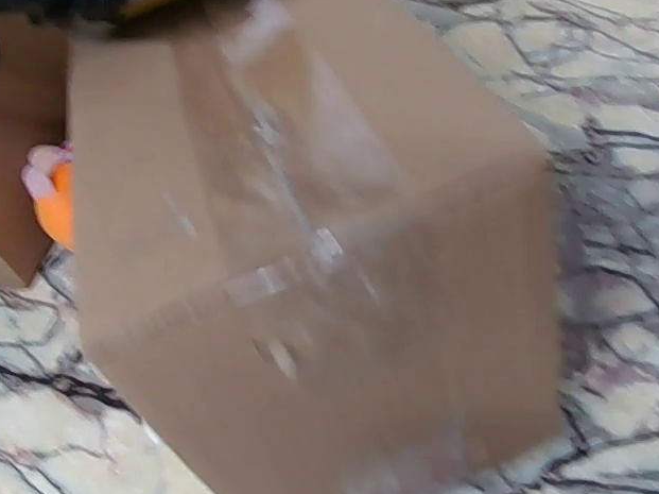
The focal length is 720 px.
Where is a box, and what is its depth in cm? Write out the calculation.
Position in the image: (315, 219)
Endpoints: (88, 356), (525, 128)
Size in the image = sqrt((525 - 88)^2 + (356 - 128)^2) = 493 px
Physical size ≈ 13.1 cm
Depth = focal length * physical size / size in the image = 720 * 13.1 / 493 = 19.1 cm
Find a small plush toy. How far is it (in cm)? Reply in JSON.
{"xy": [46, 173], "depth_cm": 42.7}
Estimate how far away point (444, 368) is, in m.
0.224
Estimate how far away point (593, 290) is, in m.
0.345
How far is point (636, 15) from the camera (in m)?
0.486
